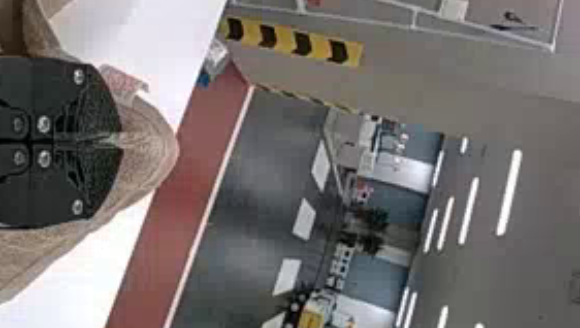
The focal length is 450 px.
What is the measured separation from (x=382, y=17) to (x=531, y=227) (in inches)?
160.08

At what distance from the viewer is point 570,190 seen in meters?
4.42

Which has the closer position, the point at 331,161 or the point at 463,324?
the point at 463,324

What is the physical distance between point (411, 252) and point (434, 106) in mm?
12772

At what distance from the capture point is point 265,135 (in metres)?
4.02

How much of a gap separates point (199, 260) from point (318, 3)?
2.01 meters

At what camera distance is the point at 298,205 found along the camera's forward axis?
6612 mm

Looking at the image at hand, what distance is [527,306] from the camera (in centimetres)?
472.6

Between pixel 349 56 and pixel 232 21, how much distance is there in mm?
672

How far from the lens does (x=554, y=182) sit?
16.223ft

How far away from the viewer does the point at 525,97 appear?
2.12 m

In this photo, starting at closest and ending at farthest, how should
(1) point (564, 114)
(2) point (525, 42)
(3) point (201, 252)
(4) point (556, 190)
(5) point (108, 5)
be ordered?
(5) point (108, 5)
(2) point (525, 42)
(1) point (564, 114)
(3) point (201, 252)
(4) point (556, 190)

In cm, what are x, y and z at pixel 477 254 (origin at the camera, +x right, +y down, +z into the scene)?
(306.1, 147.6, 752.0)

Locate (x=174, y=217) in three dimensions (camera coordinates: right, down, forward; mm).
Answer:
(-684, 314, 2641)

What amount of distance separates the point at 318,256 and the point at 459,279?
3.24m

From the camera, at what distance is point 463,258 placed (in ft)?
27.90

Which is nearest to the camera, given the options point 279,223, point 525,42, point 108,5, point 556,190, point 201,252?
point 108,5

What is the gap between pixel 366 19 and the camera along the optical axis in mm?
2158

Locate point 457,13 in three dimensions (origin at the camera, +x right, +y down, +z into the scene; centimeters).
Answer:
(82.1, -74.3, 219.1)

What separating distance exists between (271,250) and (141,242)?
3509 mm

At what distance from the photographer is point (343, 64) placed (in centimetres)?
230.3

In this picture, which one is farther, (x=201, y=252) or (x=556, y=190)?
(x=556, y=190)

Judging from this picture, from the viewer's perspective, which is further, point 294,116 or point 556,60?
point 294,116
